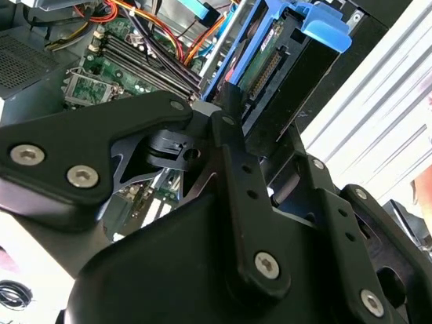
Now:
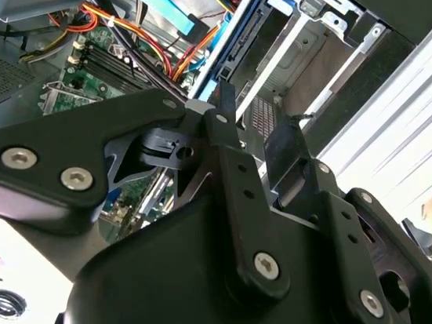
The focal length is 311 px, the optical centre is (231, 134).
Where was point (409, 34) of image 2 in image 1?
[382, 18]
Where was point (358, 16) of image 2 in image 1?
[341, 4]
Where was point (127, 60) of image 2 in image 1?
[142, 48]
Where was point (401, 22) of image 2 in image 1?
[376, 9]
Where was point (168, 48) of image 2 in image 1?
[179, 37]
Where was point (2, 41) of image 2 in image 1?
[29, 31]
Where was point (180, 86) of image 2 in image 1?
[191, 70]
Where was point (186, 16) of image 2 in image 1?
[202, 4]
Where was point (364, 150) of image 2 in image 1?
[355, 131]
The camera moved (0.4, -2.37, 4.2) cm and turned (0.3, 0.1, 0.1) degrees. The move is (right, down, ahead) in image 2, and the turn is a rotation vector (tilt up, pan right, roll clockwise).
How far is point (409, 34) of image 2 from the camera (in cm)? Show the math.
Same point in image 1: (382, 18)
Lens distortion: small
Corrected for the turn = (382, 18) rotated by (-0.3, -0.1, -0.1) degrees = (381, 20)
Parallax in x = 381 - 409 = -28 px
Pixels from centre = 381 - 231 = 150 px
Depth = (focal length * move right - pixels from centre * move ahead) / parallax = (311 * 0.4 - 150 * 4.2) / (-28) = (124.4 - 630) / (-28) = -505.6 / (-28) = 18.1 cm
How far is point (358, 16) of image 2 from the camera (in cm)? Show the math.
Same point in image 1: (341, 4)
Lens distortion: small
Corrected for the turn = (341, 4) rotated by (-0.3, -0.1, -0.1) degrees = (340, 6)
Parallax in x = 340 - 358 = -18 px
Pixels from centre = 340 - 231 = 109 px
Depth = (focal length * move right - pixels from centre * move ahead) / parallax = (311 * 0.4 - 109 * 4.2) / (-18) = (124.4 - 457.8) / (-18) = -333.4 / (-18) = 18.5 cm
